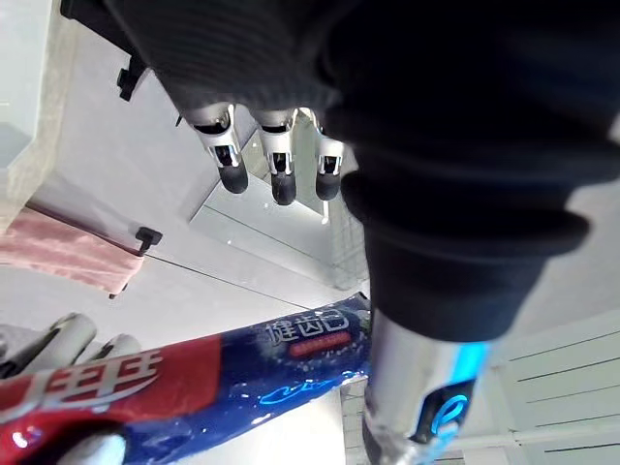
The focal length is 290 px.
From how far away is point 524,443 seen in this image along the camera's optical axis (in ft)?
4.28

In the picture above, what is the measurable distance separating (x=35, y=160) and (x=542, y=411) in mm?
1913

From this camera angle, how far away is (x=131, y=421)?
0.09 metres

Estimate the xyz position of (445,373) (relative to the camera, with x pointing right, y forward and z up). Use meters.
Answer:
(0.031, 0.071, -0.032)

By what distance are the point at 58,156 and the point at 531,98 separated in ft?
2.64

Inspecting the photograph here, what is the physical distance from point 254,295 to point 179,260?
317 millimetres

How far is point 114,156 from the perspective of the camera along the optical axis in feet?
1.98

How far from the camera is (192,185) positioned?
2.240ft

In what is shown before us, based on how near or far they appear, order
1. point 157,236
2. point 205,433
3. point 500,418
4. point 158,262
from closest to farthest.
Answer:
point 205,433
point 157,236
point 158,262
point 500,418

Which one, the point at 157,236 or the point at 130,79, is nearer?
the point at 130,79

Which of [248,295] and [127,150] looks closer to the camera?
[127,150]

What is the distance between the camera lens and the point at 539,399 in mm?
1312

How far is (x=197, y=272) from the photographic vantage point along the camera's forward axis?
96.5 centimetres

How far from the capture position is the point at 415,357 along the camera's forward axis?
0.07 m

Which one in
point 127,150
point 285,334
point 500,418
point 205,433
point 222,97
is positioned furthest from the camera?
point 500,418

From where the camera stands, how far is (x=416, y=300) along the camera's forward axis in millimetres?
63

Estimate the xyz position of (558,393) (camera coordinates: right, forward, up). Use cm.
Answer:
(103.9, 126.0, -65.0)

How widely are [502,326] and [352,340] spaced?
7.0cm

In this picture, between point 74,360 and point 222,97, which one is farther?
point 74,360

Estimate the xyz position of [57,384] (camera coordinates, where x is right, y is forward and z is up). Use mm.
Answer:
(-85, 95, -46)

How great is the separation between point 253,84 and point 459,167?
0.05 m

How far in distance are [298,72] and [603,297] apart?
1.42 m

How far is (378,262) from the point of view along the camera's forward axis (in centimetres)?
6.8
